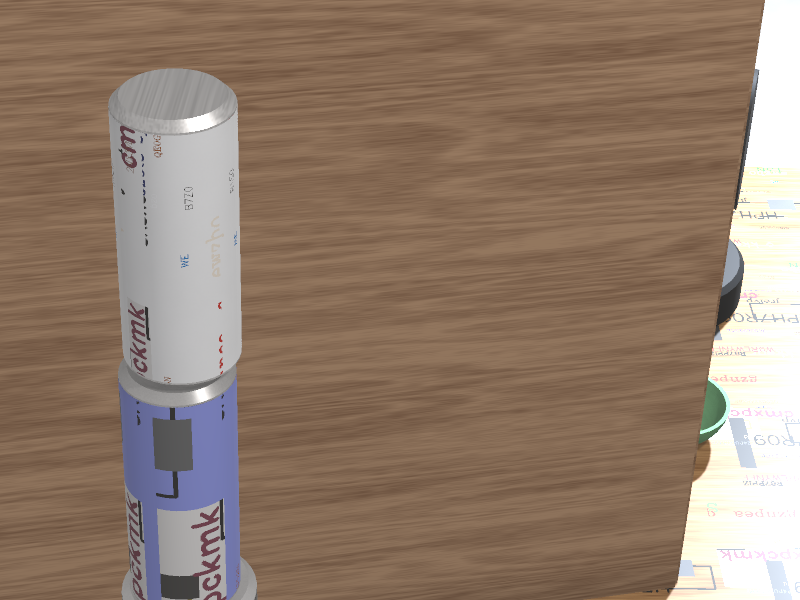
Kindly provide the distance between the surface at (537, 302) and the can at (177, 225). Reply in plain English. Around 13 inches, point to point.
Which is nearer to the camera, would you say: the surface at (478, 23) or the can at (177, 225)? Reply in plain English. That would be the can at (177, 225).
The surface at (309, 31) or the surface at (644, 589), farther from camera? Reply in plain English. Farther: the surface at (644, 589)
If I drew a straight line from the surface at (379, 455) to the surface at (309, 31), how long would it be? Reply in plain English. Roughly 11 inches in a straight line.
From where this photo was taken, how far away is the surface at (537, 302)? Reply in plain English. I'd estimate 43 inches.
